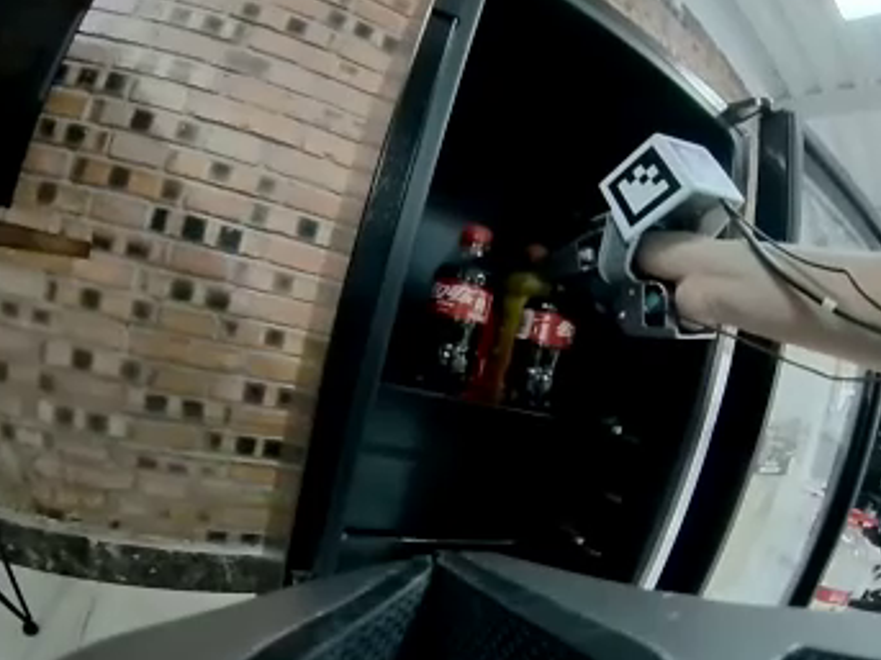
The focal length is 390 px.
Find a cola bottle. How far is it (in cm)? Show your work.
Pixel: (463, 288)
Opposite edges: (450, 394), (471, 225)
Apparent span = sqrt((471 - 450)^2 + (394 - 225)^2) = 170 px
Physical span: about 16.3 cm
Depth = focal length * physical span / apparent span = 390 * 16.3 / 170 = 37.4 cm
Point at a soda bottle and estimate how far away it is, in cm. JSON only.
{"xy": [545, 335], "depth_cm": 39.3}
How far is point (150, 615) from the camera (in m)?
0.673
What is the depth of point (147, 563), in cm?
72.2
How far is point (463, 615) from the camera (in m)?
0.092
